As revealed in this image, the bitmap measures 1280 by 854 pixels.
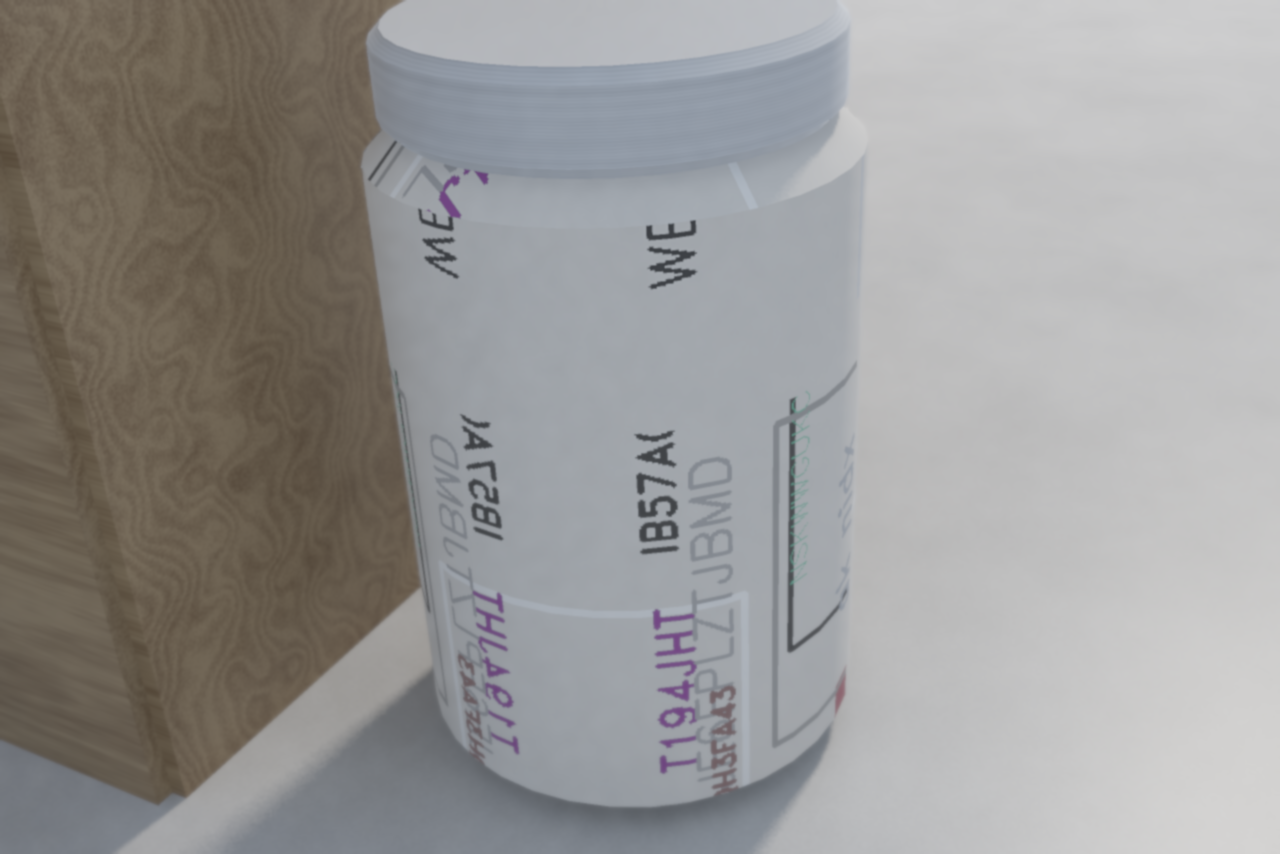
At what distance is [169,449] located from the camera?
228 mm

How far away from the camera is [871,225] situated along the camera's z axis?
0.48 m

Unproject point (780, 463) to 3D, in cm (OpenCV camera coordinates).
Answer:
(2.1, 0.5, 21.0)

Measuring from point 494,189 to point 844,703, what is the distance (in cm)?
12.6

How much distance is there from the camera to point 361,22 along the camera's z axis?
0.818 ft

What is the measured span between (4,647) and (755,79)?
165 millimetres

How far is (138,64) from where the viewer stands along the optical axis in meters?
0.21

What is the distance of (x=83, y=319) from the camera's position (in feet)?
0.68

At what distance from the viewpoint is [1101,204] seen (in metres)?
0.49

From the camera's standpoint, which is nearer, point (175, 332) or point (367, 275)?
point (175, 332)

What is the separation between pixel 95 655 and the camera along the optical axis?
0.23m

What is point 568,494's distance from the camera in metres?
0.20

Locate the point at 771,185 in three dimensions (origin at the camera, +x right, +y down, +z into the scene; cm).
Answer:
(1.8, -3.3, 19.1)

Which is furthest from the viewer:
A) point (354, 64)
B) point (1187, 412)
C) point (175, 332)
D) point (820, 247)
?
point (1187, 412)

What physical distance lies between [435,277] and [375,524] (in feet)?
0.32

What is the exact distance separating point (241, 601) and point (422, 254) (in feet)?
0.28

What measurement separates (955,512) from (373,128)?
0.506 feet

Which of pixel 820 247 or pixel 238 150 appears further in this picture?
pixel 238 150

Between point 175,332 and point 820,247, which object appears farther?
point 175,332

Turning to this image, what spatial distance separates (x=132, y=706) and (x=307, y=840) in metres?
0.04

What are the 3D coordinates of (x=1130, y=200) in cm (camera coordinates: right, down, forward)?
(17.1, -7.9, 49.0)

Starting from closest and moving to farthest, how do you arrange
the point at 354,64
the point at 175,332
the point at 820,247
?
1. the point at 820,247
2. the point at 175,332
3. the point at 354,64

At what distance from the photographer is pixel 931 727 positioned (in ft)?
0.84
